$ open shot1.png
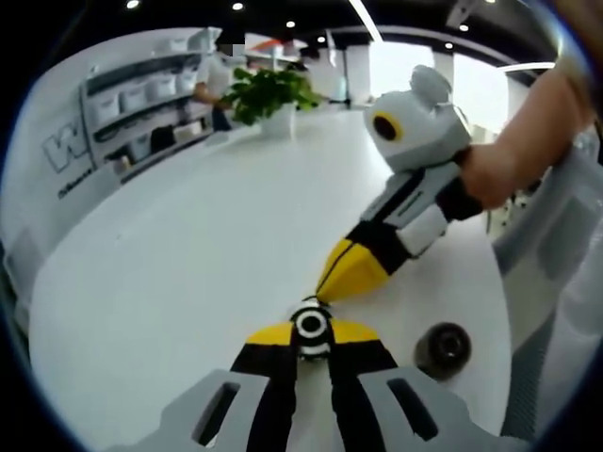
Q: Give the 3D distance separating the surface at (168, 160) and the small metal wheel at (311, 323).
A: ~98.0 centimeters
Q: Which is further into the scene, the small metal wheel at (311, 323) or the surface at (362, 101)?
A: the surface at (362, 101)
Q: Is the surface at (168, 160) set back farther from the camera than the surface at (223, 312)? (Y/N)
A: Y
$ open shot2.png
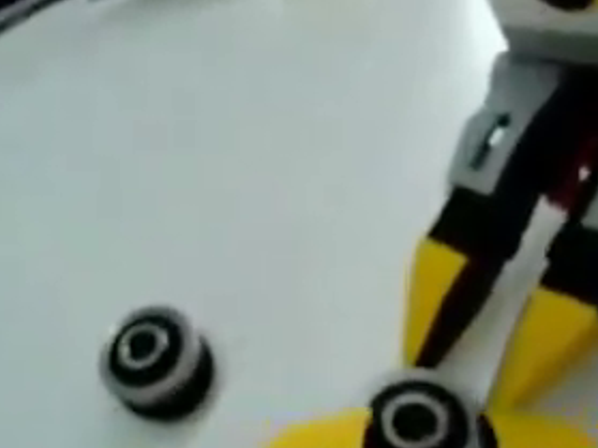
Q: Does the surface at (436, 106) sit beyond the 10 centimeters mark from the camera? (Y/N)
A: Y
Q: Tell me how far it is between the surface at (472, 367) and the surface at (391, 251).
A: ~6.6 centimeters
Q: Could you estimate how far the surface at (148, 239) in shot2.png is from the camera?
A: ~23.0 centimeters
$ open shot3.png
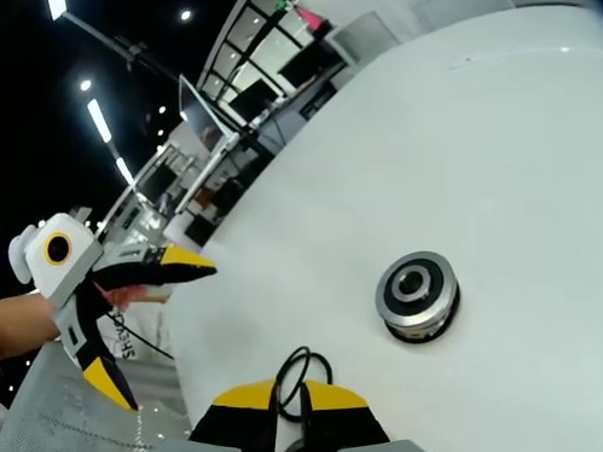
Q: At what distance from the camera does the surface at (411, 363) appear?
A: ~10.1 centimeters
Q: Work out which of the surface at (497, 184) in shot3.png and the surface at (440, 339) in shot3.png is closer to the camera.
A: the surface at (440, 339) in shot3.png
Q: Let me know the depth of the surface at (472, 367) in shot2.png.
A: ~14.9 centimeters
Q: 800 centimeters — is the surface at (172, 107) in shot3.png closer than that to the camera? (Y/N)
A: Y
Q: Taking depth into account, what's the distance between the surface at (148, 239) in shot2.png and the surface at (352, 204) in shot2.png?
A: ~10.7 centimeters
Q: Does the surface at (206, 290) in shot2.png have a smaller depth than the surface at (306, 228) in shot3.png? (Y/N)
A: Y
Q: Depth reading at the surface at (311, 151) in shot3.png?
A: ~45.2 centimeters
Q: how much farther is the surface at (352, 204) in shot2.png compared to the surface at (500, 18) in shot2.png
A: ~9.1 centimeters
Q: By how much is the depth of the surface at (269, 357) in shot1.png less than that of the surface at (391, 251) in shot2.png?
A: 12.5 centimeters
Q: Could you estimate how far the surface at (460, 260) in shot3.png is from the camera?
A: ~12.0 centimeters
